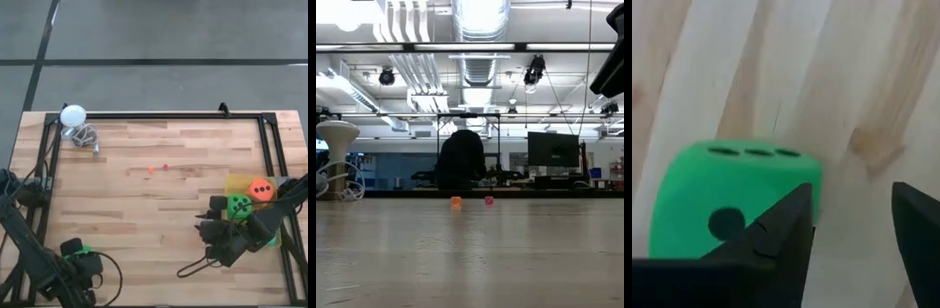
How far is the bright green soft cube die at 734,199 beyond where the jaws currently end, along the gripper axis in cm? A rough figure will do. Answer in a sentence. The along-axis distance from the fingertips to the bright green soft cube die at 734,199 works out to 3cm.
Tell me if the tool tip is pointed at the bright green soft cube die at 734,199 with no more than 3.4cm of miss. no
